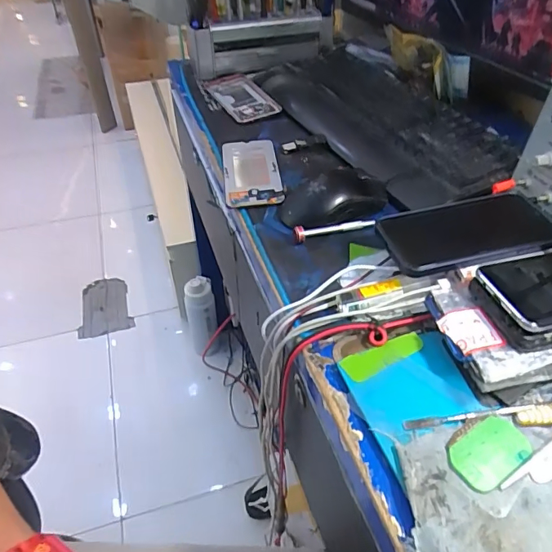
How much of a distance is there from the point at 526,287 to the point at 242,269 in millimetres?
812

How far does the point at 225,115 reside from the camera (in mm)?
781

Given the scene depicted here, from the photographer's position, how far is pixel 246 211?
54.9 cm

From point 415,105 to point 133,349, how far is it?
120.2 centimetres

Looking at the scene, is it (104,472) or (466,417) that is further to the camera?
(104,472)

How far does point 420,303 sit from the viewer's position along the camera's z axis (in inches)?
16.68

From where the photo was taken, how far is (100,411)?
1.579 meters

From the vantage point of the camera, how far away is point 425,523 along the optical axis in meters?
0.292

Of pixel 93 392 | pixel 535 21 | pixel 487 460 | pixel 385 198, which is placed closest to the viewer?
pixel 487 460

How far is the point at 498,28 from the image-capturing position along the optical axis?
646mm

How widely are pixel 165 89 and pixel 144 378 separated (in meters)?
1.427

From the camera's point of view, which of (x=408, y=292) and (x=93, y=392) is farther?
(x=93, y=392)

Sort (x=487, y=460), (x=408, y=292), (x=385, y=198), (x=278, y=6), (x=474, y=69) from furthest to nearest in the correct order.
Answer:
(x=278, y=6)
(x=474, y=69)
(x=385, y=198)
(x=408, y=292)
(x=487, y=460)

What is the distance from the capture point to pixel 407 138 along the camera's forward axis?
62.0cm

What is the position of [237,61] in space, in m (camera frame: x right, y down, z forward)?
(-0.072, -0.396, 0.860)

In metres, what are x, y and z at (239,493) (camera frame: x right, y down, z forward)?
(-0.086, 0.513, 1.097)

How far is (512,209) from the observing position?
1.494ft

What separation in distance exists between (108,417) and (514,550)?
151.0cm

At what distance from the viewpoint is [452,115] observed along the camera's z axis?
0.634m

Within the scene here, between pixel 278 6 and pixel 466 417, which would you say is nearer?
pixel 466 417

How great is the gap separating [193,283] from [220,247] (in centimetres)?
14.0

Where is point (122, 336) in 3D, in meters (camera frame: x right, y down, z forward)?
(-0.504, 0.197, 1.525)

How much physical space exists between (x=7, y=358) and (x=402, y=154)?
4.660ft
